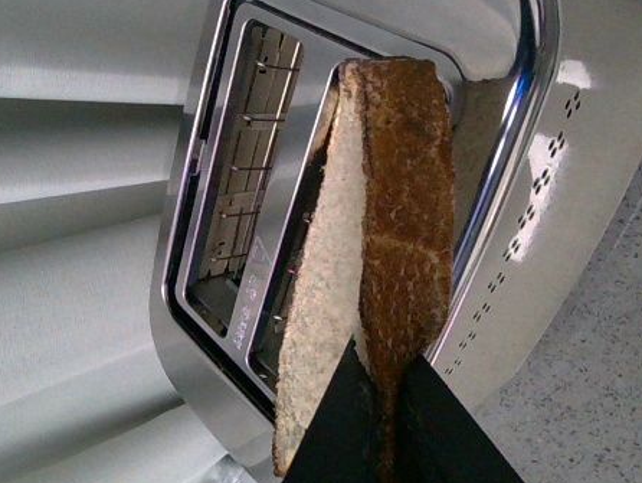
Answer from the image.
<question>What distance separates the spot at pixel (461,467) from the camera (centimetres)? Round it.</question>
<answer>7 centimetres</answer>
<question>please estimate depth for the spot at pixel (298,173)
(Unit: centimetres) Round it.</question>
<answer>22 centimetres</answer>
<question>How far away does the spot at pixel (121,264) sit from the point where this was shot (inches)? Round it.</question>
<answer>14 inches</answer>
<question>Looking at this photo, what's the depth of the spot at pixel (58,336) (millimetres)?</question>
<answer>336 millimetres</answer>
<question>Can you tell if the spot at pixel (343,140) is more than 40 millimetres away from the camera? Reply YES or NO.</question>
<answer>YES</answer>
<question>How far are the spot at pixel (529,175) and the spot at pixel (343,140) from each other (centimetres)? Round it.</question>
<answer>11 centimetres</answer>
